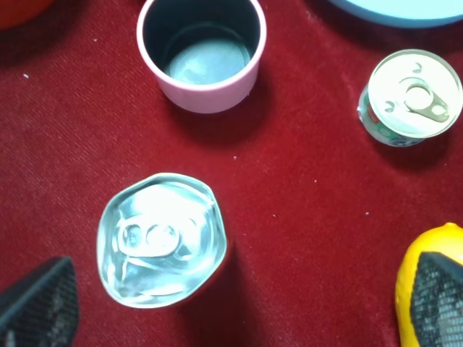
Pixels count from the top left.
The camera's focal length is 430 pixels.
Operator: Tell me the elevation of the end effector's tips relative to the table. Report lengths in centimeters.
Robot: 20.0cm
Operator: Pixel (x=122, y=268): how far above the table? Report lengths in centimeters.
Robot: 14.5cm
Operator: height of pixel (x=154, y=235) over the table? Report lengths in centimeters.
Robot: 14.7cm
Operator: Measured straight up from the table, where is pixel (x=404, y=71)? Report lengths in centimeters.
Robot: 3.3cm
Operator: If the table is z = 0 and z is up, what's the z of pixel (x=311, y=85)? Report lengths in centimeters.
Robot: 0.0cm
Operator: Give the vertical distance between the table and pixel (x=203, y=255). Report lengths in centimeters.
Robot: 14.3cm
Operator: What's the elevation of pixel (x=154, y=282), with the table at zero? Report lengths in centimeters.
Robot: 14.4cm
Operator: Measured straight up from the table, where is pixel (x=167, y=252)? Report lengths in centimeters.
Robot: 14.7cm
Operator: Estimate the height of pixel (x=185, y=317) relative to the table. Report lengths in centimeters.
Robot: 0.0cm
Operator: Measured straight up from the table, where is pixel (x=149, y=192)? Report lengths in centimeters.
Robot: 14.2cm
